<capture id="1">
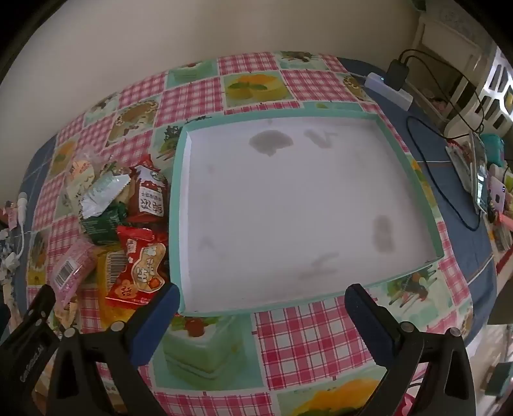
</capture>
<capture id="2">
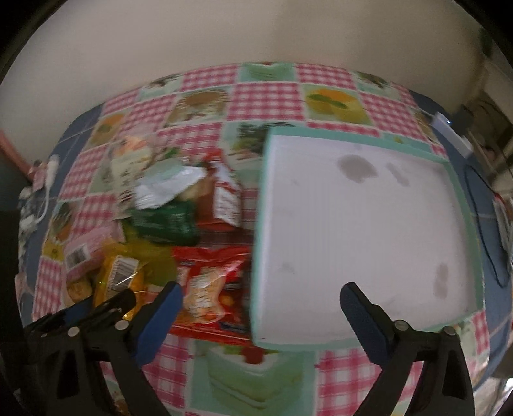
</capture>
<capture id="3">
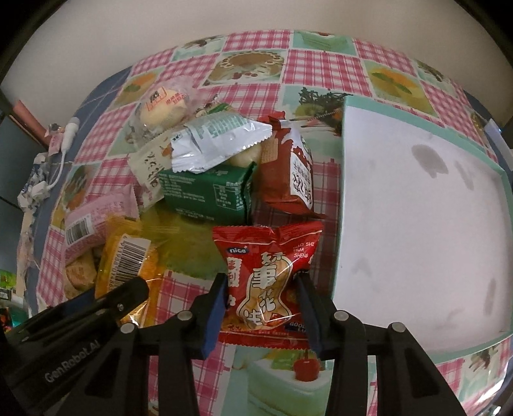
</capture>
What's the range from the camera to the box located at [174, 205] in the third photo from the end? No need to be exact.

19 cm

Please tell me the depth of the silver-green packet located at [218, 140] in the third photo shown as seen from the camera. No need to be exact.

12 cm

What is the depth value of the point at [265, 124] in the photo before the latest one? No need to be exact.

27 cm

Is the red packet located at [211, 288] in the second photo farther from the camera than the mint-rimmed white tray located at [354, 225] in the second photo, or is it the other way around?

the mint-rimmed white tray

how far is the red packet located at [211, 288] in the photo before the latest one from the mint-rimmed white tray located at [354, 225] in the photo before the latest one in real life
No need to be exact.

15 cm

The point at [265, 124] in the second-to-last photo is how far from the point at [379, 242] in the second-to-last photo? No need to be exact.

22 cm

